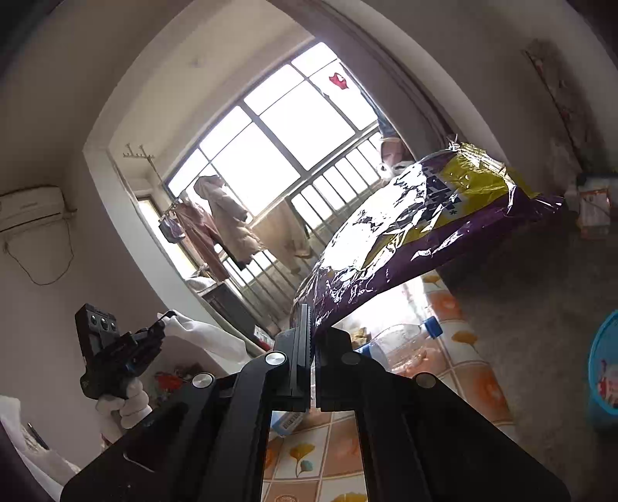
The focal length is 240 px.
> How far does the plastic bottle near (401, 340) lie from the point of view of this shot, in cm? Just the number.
35.1
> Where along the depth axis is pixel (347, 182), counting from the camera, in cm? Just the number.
224.2
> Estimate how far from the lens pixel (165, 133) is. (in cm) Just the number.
211.8
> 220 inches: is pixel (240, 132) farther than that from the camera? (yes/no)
no
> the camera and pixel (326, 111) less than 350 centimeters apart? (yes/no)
yes
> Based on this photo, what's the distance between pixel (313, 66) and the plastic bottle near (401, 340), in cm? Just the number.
278.8
